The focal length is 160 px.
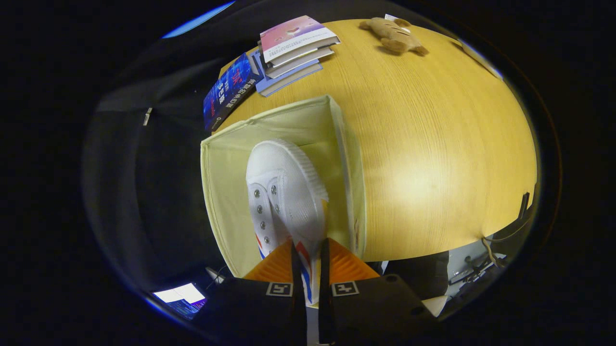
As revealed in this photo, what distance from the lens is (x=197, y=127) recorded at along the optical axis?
665 mm

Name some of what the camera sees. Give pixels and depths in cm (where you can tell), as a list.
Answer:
- dark blue book (228, 91): 32.1 cm
- wooden table (433, 144): 21.6 cm
- white canvas shoe (284, 192)
- lit screen (180, 295)
- brown plush toy (394, 35)

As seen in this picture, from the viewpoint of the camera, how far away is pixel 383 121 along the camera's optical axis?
0.254m

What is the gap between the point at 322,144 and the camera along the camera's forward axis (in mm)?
287

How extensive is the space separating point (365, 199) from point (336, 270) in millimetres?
218

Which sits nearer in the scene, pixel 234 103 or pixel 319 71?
pixel 319 71

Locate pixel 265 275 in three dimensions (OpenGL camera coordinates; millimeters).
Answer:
(-29, -69, -78)

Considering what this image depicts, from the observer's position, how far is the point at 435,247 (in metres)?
0.220

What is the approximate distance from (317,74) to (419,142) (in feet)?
0.911

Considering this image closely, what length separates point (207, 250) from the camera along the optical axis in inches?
24.10

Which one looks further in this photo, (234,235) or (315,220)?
(234,235)

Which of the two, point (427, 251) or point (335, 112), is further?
point (427, 251)

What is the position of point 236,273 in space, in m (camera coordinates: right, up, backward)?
(-0.134, -0.191, -0.207)

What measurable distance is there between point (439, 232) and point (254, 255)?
0.361m

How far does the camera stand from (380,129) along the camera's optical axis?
259 millimetres

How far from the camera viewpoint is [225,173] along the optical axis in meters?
0.226

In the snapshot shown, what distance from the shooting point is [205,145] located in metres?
0.189

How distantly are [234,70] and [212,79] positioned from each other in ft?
1.512
